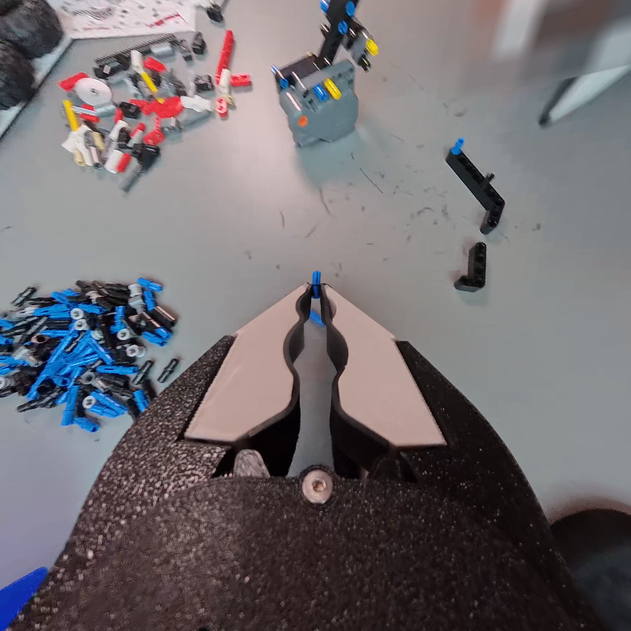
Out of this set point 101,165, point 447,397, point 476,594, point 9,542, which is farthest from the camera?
point 101,165

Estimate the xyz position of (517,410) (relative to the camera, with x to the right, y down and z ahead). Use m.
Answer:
(0.116, 0.055, 0.152)

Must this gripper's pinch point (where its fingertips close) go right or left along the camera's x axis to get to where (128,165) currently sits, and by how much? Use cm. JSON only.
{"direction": "left", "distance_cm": 14.8}

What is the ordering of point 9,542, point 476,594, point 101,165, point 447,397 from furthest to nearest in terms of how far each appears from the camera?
1. point 101,165
2. point 9,542
3. point 447,397
4. point 476,594

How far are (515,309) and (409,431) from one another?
146mm

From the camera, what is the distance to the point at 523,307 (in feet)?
0.541

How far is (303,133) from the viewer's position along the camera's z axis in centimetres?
18.4

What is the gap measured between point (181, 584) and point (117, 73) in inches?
13.83

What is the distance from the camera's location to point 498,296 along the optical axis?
0.168 metres

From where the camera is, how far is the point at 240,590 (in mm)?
40

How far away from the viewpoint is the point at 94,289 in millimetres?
183

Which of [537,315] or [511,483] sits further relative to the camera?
[537,315]

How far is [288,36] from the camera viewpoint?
230 mm

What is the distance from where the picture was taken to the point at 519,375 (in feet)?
0.512

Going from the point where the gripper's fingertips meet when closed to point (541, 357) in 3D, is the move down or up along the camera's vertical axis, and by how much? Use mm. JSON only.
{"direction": "down", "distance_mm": 40}

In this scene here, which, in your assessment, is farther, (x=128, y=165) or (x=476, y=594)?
(x=128, y=165)

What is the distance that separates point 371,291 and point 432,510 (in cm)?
13.7

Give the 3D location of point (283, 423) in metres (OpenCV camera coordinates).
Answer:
(-0.008, 0.028, 0.069)

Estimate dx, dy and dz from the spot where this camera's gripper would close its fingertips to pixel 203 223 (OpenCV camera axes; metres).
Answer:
(-0.082, -0.053, 0.042)

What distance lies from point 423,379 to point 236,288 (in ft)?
0.453

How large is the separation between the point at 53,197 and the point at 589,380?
0.390 m

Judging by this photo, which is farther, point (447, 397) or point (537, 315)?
point (537, 315)

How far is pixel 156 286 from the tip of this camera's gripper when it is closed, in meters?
0.111

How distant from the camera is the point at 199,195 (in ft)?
0.656

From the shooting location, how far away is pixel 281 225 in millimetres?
190

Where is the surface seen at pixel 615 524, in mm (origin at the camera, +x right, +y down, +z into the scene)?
(144, 100, 127)

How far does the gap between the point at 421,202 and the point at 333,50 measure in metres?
0.107
